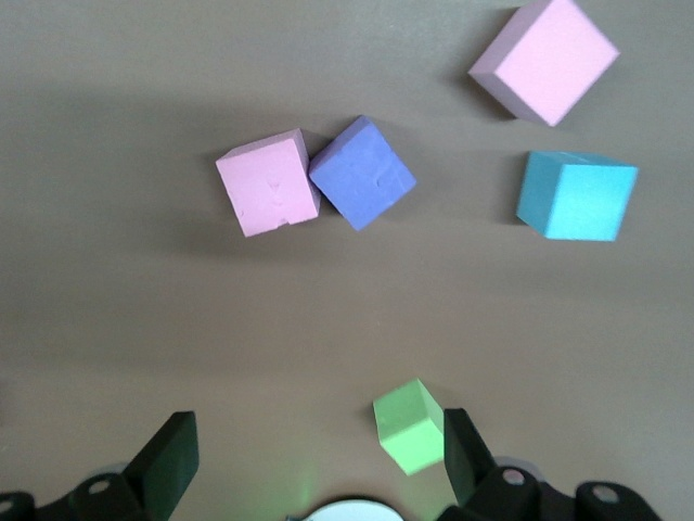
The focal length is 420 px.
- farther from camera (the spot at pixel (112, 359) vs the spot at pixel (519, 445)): The spot at pixel (519, 445).
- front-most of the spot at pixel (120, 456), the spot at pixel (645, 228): The spot at pixel (645, 228).
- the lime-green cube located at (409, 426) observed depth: 427 mm.
